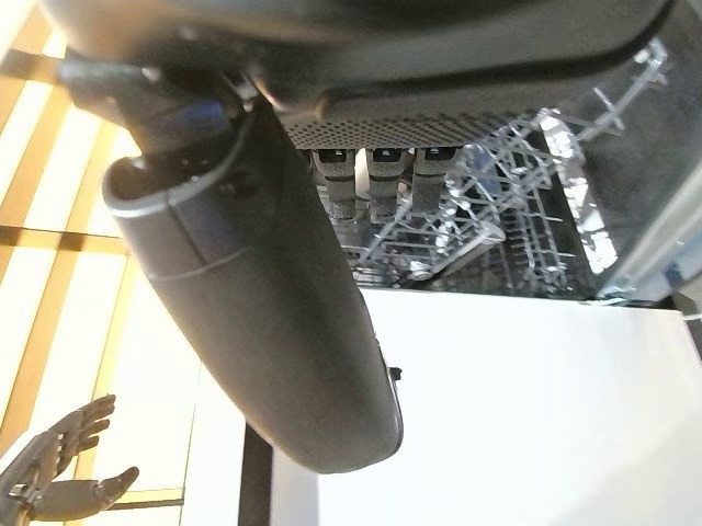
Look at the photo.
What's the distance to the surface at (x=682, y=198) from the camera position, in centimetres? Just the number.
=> 33.3
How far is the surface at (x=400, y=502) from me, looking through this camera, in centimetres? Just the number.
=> 33.6
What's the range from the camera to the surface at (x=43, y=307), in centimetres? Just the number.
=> 93.6
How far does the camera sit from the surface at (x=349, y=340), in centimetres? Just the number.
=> 7.3
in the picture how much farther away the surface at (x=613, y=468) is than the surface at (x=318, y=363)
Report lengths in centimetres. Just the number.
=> 36.9
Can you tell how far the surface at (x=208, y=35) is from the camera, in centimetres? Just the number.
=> 4.5
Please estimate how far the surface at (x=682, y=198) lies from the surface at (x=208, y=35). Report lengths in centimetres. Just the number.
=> 46.3
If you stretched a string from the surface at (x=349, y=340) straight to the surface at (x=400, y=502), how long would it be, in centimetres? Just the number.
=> 34.5
